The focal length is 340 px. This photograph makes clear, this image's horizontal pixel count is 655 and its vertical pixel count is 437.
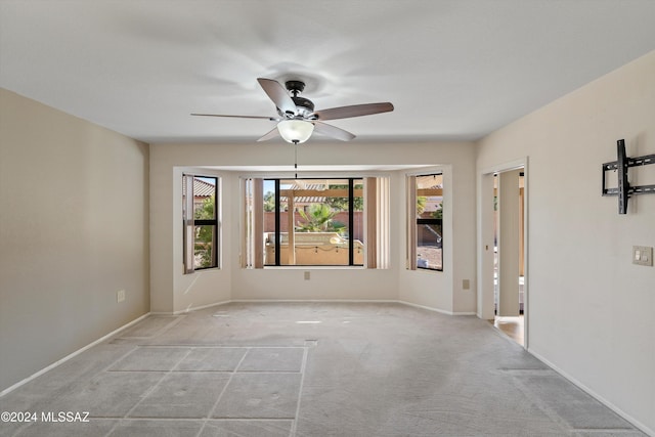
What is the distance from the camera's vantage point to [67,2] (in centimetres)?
156

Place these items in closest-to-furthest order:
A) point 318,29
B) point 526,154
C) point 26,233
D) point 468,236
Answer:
point 318,29 → point 26,233 → point 526,154 → point 468,236

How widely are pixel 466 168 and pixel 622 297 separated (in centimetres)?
264

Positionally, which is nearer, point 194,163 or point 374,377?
point 374,377

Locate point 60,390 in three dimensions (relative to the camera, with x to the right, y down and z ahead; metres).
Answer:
(-2.08, 1.34, 2.67)

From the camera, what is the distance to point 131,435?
2123 mm

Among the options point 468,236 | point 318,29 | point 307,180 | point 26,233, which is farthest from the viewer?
point 307,180

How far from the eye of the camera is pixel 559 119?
9.62ft

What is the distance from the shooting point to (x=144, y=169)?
4617 mm

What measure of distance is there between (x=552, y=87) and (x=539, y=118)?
0.60 metres

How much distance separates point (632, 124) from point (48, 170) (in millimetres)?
4574

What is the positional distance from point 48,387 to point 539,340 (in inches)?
168

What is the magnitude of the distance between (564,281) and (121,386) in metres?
3.74

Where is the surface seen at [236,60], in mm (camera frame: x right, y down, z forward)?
(-569, -989, 2145)

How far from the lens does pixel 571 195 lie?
9.19 feet

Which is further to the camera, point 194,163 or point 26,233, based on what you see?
point 194,163

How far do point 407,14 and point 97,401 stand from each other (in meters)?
3.23

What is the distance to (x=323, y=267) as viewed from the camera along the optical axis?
17.9 ft

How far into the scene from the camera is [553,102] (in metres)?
3.00

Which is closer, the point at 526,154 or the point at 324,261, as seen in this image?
the point at 526,154

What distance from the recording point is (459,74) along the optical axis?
2.38 meters

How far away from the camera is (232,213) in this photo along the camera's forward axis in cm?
539

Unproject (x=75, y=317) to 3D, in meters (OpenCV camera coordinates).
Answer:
(-2.49, 0.98, 3.37)
